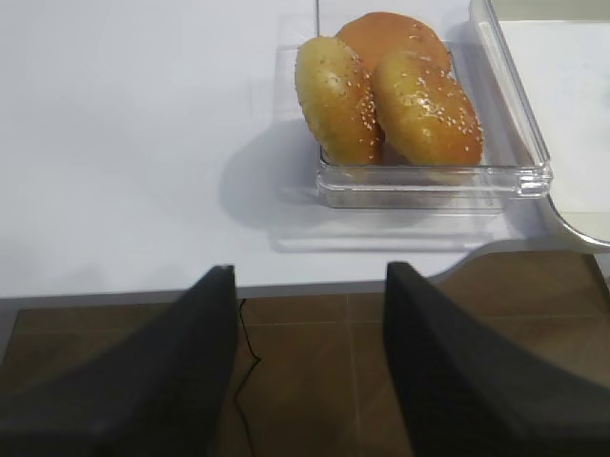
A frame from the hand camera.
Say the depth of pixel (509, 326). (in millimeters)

1158 mm

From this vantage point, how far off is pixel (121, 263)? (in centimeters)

29.5 cm

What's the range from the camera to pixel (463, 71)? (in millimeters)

397 mm

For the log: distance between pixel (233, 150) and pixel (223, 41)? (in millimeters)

125 mm

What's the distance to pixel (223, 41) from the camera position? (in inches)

16.2 in

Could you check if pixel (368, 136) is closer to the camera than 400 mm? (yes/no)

yes

